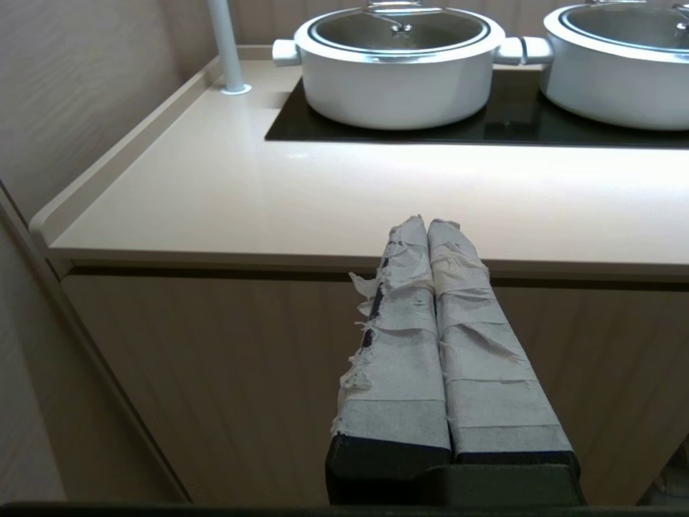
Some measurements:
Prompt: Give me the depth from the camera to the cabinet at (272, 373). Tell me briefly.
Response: 622 millimetres from the camera.

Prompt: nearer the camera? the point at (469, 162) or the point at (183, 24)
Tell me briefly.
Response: The point at (469, 162) is nearer the lens.

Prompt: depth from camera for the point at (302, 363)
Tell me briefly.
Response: It's 603 millimetres away.

